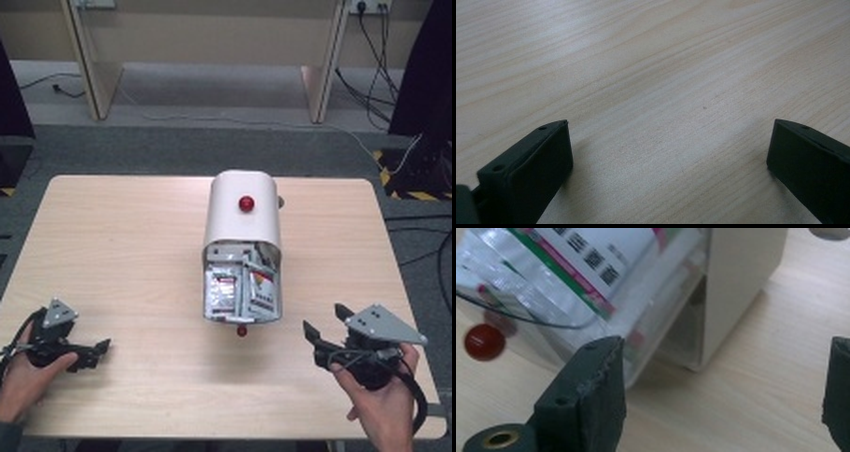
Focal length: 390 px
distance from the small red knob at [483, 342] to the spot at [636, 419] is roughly 0.126 meters
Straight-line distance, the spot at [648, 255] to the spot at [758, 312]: 0.206 meters.
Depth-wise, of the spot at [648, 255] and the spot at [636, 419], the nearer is the spot at [648, 255].
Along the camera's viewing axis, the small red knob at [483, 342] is 0.175 meters out.
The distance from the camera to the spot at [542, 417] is 0.070 meters.
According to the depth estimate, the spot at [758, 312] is 0.338 meters from the camera.
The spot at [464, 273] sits 0.155 meters from the camera.
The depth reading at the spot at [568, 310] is 0.155 meters.
